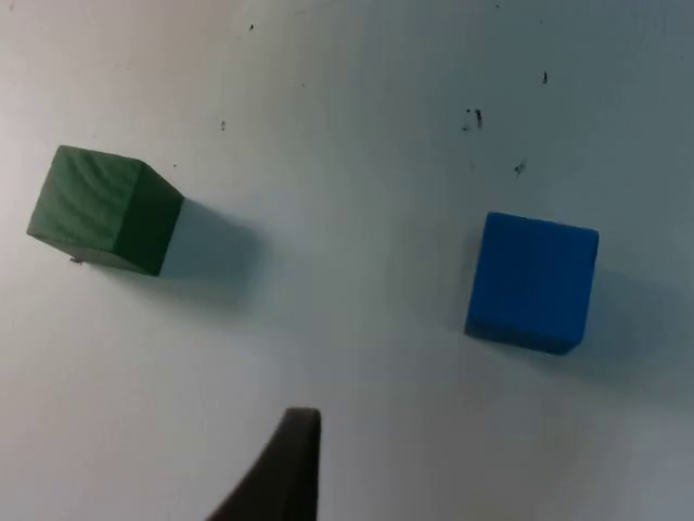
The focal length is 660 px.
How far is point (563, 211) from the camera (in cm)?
34.5
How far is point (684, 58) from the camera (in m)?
0.355
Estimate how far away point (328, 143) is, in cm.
37.6
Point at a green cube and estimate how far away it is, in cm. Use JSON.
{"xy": [102, 210], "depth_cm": 32.8}
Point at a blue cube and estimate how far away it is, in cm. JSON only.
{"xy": [532, 281], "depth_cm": 28.7}
